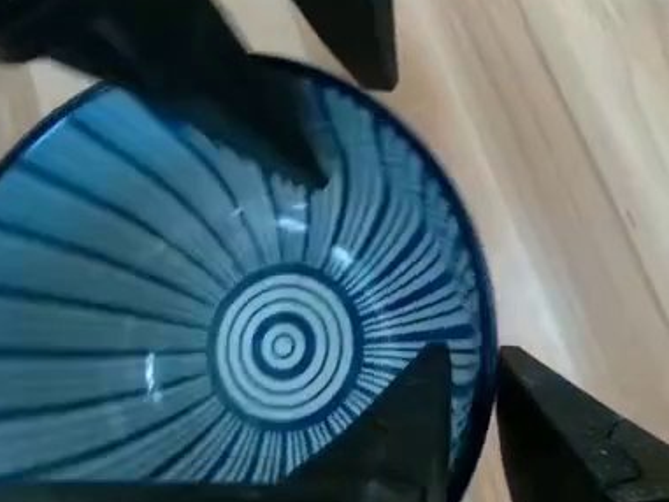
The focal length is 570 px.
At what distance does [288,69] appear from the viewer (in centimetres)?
12.9

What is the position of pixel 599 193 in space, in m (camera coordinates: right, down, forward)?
(0.088, -0.019, 0.179)

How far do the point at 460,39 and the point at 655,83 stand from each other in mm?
71

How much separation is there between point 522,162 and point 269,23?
100mm

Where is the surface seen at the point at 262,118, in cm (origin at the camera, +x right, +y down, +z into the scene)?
(-1.5, -2.9, 12.9)

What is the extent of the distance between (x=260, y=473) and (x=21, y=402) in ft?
0.182

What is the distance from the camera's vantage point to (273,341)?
0.491 ft

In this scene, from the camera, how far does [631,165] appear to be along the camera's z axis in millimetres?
180

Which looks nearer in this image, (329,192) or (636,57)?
(329,192)

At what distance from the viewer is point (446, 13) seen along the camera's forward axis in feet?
0.664

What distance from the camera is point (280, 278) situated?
15.2 centimetres

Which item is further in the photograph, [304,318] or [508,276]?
[508,276]

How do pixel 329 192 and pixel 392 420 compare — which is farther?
pixel 329 192

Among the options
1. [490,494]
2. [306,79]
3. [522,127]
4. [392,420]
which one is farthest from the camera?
[522,127]

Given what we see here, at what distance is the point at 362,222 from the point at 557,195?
77 mm

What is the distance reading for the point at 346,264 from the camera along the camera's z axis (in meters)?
0.146

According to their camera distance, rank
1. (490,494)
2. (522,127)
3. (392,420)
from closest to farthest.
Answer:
(392,420) → (490,494) → (522,127)

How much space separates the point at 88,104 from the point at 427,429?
110 millimetres

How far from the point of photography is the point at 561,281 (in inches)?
6.79

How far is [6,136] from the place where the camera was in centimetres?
20.6

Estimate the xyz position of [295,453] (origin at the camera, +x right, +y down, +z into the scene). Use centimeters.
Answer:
(-0.9, 5.0, 14.1)

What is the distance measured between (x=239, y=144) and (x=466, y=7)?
114mm

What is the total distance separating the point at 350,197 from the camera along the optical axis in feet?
0.467
